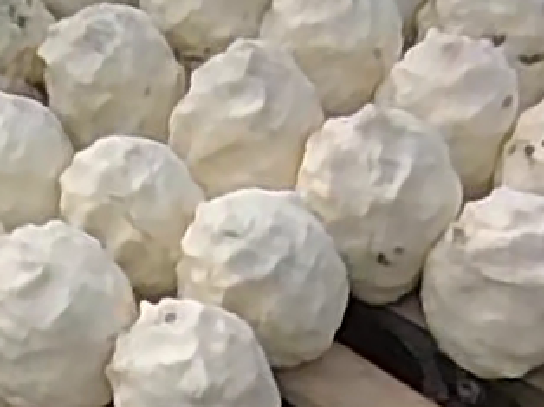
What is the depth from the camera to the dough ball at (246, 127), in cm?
69.2
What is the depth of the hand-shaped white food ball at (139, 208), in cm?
67.1
